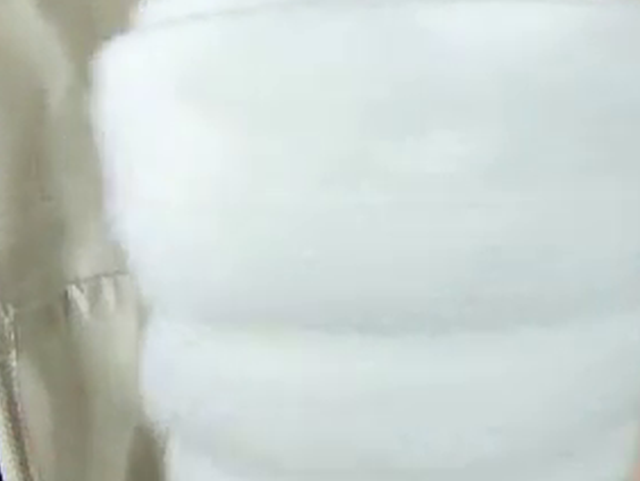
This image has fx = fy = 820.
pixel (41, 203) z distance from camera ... 25 centimetres
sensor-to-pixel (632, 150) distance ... 10 centimetres
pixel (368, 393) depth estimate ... 10 centimetres
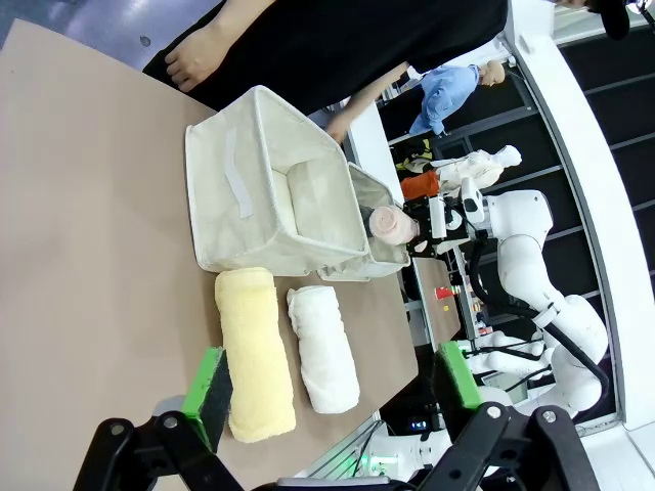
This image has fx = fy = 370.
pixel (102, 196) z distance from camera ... 35 centimetres
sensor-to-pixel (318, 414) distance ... 59 centimetres
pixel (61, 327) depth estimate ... 27 centimetres
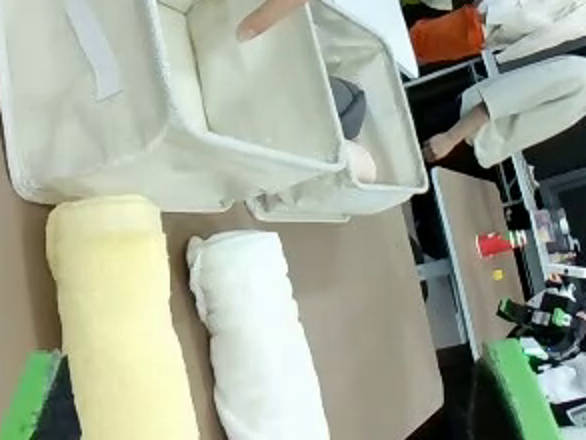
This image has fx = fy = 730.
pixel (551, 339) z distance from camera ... 121 centimetres
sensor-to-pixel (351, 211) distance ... 85 centimetres
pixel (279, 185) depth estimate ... 62 centimetres
